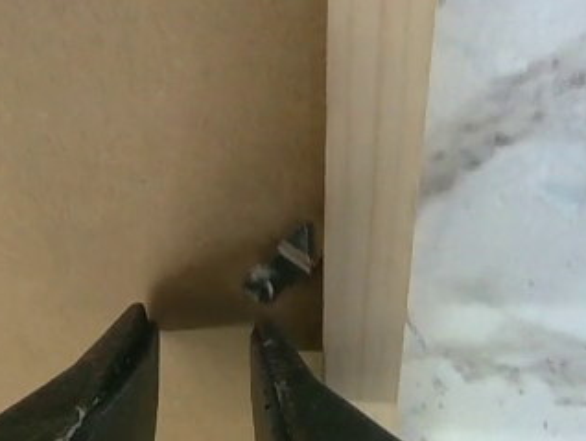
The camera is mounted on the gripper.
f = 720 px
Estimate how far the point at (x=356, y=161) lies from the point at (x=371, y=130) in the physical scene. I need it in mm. 6 mm
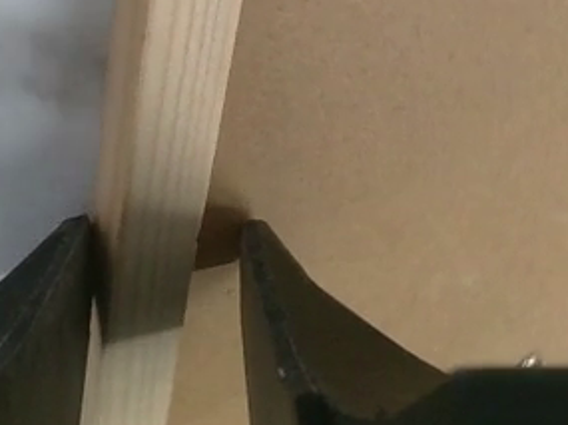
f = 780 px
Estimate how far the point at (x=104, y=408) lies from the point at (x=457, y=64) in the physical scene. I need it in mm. 97 mm
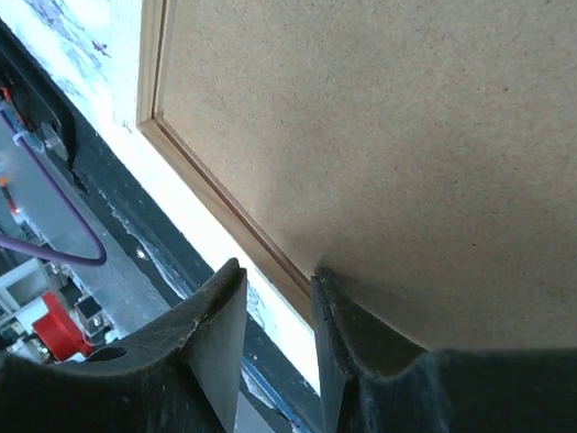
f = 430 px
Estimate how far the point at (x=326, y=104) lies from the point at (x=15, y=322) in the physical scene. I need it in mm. 2379 mm
